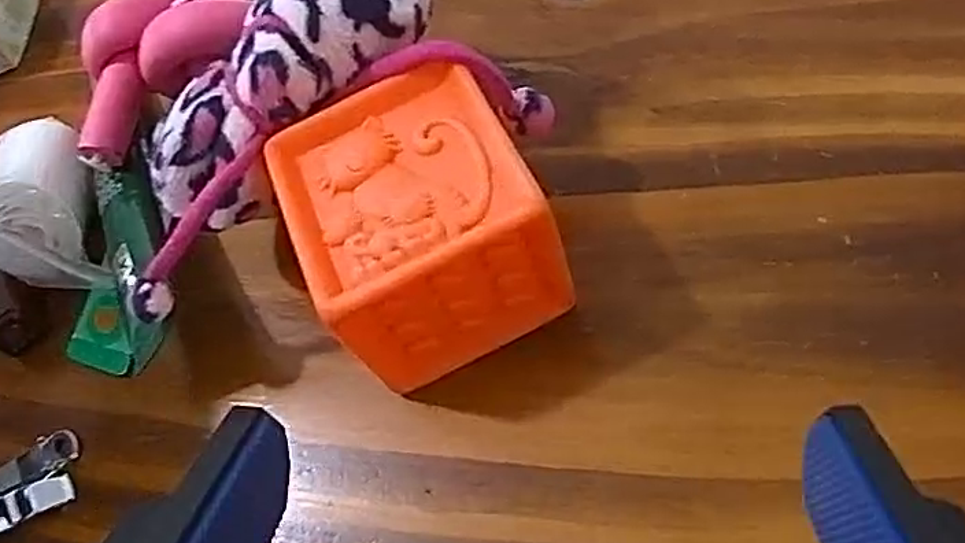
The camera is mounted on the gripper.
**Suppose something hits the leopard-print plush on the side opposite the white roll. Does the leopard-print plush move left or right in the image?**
left

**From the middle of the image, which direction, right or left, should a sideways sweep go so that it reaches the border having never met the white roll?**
right

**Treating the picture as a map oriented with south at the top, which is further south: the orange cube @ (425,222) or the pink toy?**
the pink toy

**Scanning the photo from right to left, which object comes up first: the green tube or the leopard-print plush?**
the leopard-print plush

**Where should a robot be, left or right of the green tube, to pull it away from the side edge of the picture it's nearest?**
right

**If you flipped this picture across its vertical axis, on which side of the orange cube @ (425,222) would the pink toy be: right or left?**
right

